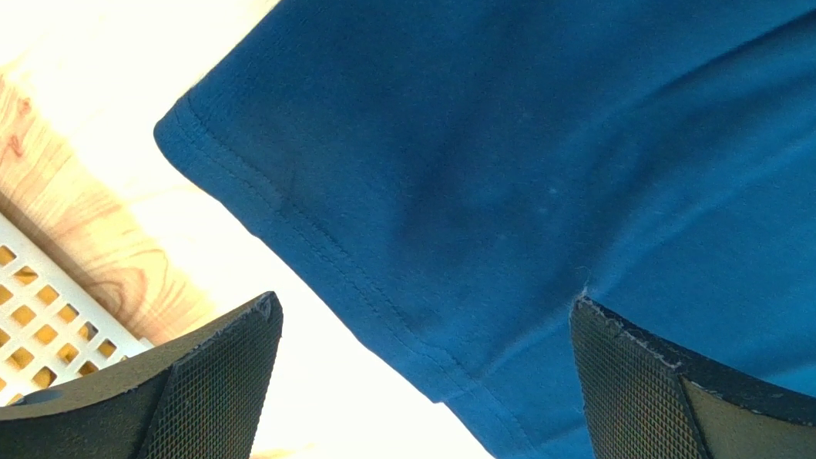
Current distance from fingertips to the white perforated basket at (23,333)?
0.151m from the fingertips.
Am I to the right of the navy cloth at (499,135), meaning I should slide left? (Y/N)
N
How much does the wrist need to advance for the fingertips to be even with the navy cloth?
It's 0.042m.
